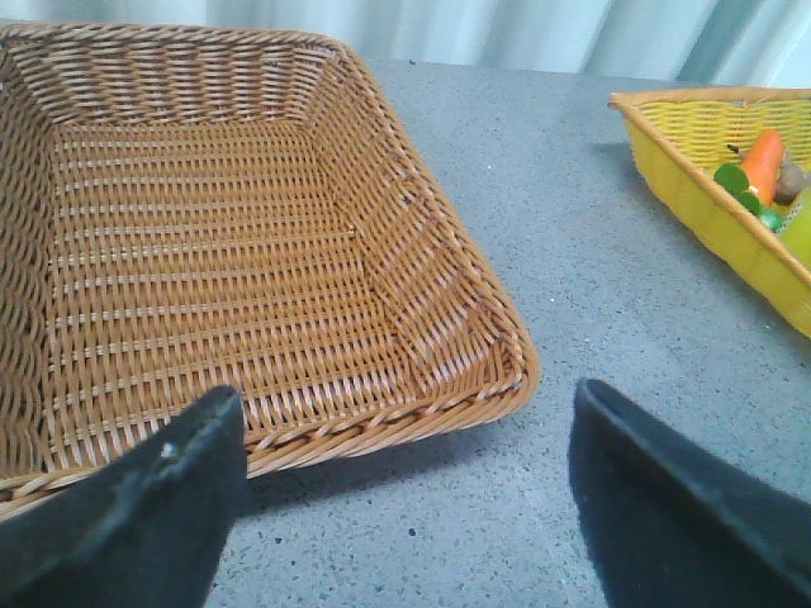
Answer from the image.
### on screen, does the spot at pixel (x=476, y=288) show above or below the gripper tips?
Above

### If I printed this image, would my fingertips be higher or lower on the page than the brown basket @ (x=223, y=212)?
Lower

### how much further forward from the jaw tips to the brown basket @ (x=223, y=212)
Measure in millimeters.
277mm

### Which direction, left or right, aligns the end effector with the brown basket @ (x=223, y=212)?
Left

